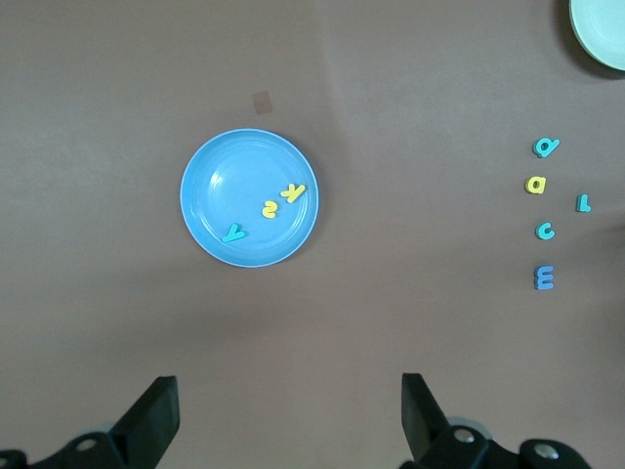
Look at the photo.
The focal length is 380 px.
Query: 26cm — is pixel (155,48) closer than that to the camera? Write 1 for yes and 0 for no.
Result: 0
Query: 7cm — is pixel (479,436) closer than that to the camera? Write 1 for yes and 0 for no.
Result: 0
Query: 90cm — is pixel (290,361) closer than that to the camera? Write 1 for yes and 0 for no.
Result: 1
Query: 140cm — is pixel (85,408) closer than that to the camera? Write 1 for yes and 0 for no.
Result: 1
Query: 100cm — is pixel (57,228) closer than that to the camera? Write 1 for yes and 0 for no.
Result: 1
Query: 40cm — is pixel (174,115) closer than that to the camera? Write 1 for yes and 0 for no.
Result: 0
